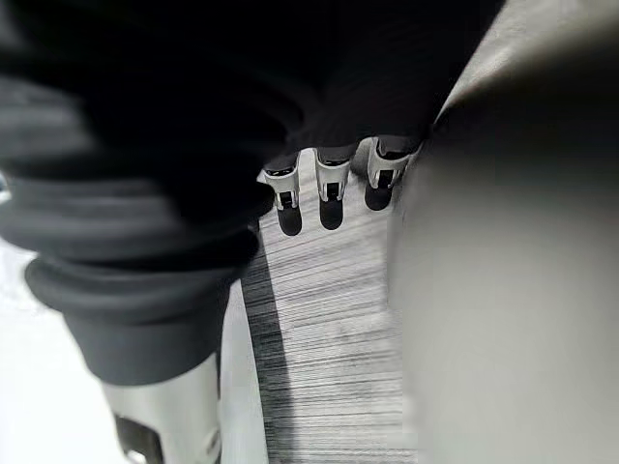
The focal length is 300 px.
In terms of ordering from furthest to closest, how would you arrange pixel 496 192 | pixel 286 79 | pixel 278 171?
1. pixel 278 171
2. pixel 496 192
3. pixel 286 79

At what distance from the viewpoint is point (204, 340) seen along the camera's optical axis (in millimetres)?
66

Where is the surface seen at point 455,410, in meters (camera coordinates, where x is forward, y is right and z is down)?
(0.097, 0.051, 0.052)

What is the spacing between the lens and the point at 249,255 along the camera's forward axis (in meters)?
0.064

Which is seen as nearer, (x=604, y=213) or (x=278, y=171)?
(x=604, y=213)

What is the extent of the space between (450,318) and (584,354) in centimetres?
3.4

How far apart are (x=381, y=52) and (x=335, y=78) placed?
0.011 metres

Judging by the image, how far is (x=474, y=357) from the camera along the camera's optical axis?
8.9 centimetres

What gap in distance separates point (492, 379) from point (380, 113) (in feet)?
0.267

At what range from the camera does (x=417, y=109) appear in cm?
9.2

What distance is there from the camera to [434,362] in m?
0.103

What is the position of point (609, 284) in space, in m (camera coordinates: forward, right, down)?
(0.064, 0.066, 0.008)

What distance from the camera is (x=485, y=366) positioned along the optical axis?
0.284 feet

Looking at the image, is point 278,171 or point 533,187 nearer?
point 533,187

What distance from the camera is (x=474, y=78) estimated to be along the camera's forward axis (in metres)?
0.112

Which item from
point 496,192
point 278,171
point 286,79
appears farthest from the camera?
point 278,171

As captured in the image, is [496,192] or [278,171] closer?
[496,192]

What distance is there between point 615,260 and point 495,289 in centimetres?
2.6

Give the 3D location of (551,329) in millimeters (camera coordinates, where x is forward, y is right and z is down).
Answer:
(72, 61, 19)

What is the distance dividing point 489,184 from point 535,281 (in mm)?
29

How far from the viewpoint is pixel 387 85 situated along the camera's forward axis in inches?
3.00

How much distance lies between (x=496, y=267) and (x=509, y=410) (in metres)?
0.039

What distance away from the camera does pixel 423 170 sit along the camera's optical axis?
117 mm
